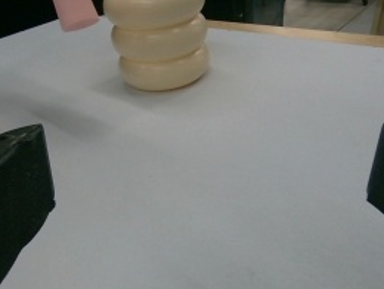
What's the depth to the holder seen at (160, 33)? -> 30.3 cm
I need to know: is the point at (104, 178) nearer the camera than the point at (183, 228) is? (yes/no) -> No
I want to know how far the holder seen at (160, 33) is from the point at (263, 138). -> 14.2 cm
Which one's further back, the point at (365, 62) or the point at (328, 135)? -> The point at (365, 62)
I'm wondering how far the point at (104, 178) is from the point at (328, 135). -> 17.3 cm
